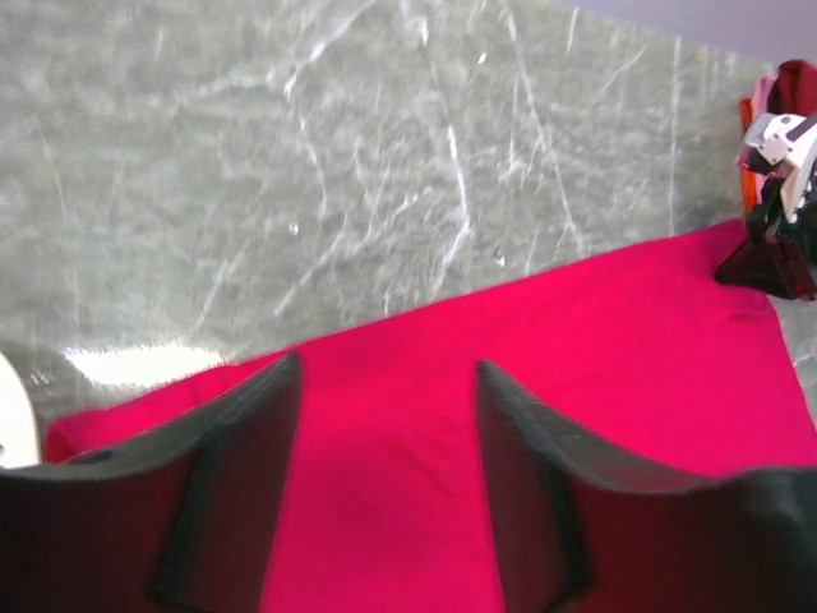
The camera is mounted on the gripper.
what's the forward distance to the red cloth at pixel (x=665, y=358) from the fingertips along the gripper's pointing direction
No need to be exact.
19 cm more.
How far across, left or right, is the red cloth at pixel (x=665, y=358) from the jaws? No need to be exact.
25 cm right to line up with the red cloth at pixel (x=665, y=358).
